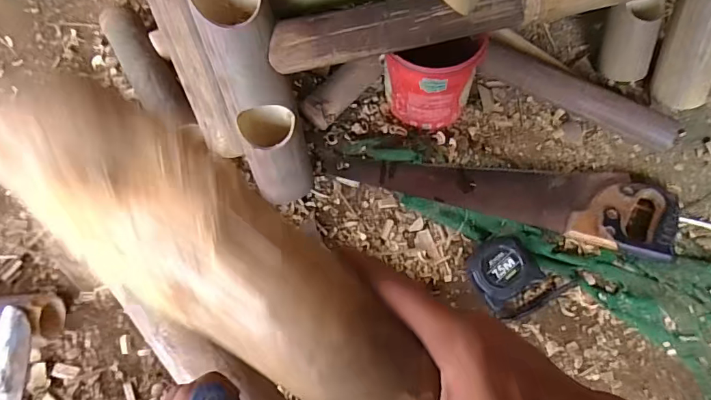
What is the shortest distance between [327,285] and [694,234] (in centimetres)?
65.5

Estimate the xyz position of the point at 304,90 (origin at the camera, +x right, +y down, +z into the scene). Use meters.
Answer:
(-0.077, -0.171, 0.721)

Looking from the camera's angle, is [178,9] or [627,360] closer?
[178,9]

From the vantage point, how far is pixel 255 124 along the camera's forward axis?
628 millimetres

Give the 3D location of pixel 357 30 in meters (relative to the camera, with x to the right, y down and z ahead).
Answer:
(0.004, -0.192, 0.516)

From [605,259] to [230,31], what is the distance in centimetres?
55.6

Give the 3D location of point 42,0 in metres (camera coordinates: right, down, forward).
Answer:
(-0.539, -0.348, 0.824)

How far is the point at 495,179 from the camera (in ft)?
2.195

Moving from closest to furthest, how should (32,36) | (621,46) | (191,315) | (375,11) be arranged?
(191,315) → (375,11) → (621,46) → (32,36)

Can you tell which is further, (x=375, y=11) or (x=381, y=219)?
(x=381, y=219)

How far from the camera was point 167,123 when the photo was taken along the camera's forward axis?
26.63 inches

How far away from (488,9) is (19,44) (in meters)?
0.763

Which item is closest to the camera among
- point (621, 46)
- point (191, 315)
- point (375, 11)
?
point (191, 315)

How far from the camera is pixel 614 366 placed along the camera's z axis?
60.1 centimetres

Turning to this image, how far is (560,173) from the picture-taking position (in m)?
0.687

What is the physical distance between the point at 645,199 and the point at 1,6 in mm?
1097

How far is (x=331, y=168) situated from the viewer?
0.695 meters

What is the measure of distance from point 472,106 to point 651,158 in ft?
0.939

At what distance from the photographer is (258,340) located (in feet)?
0.760

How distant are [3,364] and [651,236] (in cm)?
81.5

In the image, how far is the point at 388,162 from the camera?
68.2 cm

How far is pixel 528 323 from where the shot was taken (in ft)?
2.045

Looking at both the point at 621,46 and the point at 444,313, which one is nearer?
the point at 444,313
